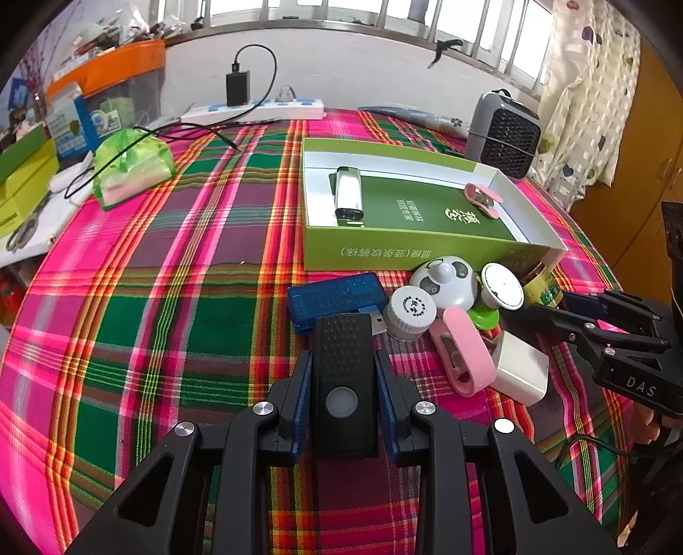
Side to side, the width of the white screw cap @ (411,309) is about 2.5 centimeters.
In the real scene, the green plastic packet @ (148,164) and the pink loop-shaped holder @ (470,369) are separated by 31.2 centimeters, point to point.
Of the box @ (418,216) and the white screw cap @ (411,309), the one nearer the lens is the white screw cap.
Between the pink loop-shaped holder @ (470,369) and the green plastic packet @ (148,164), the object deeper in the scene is the green plastic packet.
